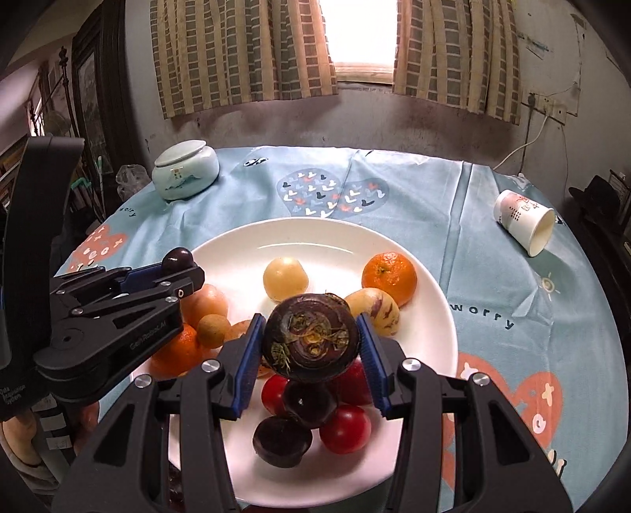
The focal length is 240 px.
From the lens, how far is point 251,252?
0.251 m

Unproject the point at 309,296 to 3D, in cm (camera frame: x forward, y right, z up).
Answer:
(11.1, -0.1, -1.8)

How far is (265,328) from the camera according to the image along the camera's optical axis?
109 mm

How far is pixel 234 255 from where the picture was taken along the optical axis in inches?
9.71

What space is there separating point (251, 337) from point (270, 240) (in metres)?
0.169

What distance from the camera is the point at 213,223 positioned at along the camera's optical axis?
31.0cm

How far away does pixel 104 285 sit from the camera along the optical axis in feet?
0.413

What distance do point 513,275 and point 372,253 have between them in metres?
0.175

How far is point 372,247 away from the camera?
22.9 cm

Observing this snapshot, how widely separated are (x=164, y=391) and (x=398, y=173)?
416 millimetres

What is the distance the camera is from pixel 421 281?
0.188 m

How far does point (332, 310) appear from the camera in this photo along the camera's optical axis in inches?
4.22

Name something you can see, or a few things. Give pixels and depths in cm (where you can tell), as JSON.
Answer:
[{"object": "pale yellow fruit", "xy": [285, 278], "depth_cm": 19.7}, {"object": "white plate", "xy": [323, 233], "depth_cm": 25.1}, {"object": "pale ceramic lidded jar", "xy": [185, 169], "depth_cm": 35.9}, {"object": "paper cup", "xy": [524, 220]}, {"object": "dark purple mangosteen", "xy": [311, 342], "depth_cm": 9.9}]

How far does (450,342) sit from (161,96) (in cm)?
138.6

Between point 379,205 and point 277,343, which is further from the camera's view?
point 379,205

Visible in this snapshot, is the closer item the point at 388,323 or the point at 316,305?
the point at 316,305

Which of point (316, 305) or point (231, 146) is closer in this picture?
point (316, 305)

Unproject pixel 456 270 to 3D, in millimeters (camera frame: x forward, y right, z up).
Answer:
(224, 153, -13)
